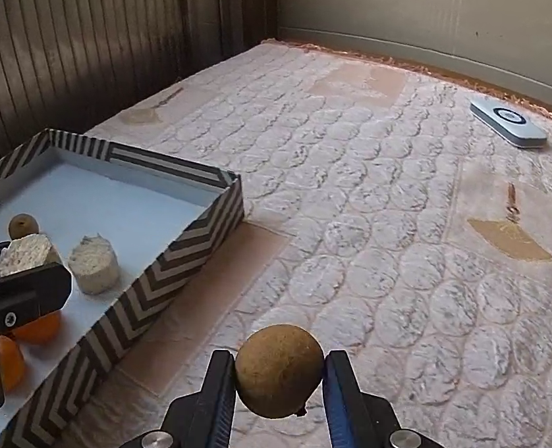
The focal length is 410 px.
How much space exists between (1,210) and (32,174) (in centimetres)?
5.2

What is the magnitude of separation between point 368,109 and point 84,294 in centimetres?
34.7

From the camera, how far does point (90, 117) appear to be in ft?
1.787

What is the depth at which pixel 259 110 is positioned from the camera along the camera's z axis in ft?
1.411

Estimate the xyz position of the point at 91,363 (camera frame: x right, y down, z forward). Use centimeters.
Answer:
(-8.9, 6.6, 17.3)

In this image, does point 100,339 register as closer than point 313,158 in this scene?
Yes

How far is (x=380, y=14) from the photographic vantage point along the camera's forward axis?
0.704m

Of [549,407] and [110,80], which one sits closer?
[549,407]

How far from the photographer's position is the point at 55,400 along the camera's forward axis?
0.500 ft

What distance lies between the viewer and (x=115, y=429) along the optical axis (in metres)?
0.166

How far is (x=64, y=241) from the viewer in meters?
0.269

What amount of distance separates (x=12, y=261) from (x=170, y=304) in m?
0.104

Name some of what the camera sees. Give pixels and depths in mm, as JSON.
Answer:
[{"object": "pink quilted bed", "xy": [400, 222], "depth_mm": 281}, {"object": "tray", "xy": [162, 281], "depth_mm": 211}, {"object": "round brown fruit", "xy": [278, 369], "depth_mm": 106}]

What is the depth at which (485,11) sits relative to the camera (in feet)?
1.967

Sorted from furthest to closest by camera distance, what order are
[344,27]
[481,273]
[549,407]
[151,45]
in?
[344,27] > [151,45] > [481,273] > [549,407]

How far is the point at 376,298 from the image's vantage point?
9.07 inches

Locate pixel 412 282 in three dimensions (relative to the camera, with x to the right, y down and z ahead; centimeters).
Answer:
(8.4, 3.5, 23.9)

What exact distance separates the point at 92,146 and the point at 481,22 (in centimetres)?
68.2
